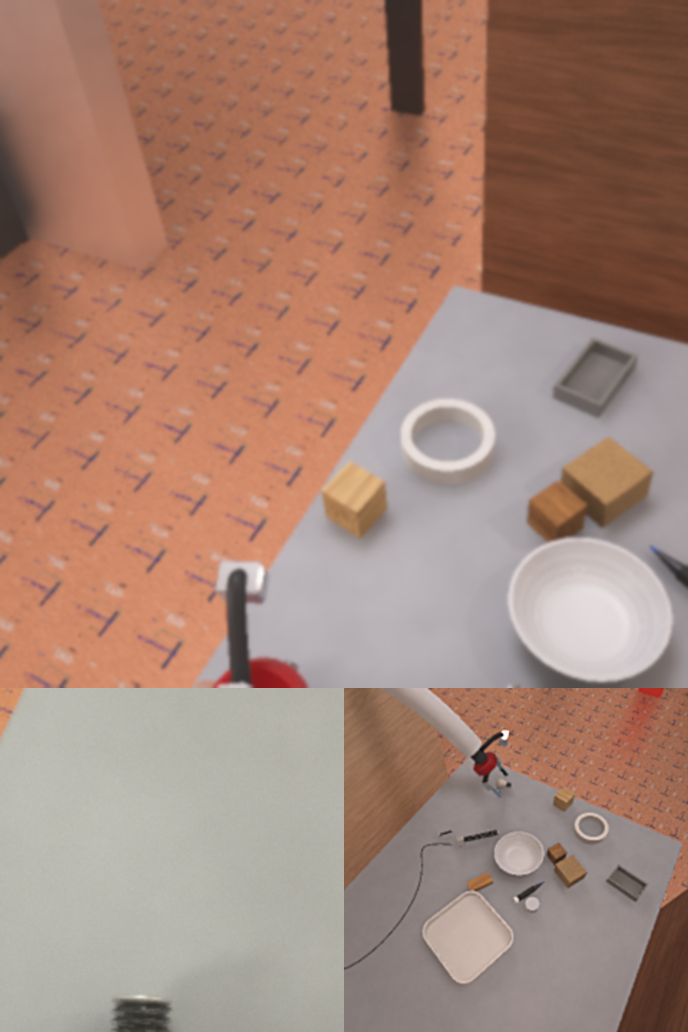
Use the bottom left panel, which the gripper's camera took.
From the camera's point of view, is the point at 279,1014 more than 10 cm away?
Yes.
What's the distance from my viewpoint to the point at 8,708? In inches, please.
Maybe 47 in.
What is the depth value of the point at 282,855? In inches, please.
Looks like 7 in.
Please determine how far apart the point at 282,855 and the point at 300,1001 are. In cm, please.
Around 5 cm.
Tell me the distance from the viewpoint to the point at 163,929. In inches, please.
I'd say 7 in.
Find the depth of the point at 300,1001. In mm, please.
Somewhere near 165 mm.
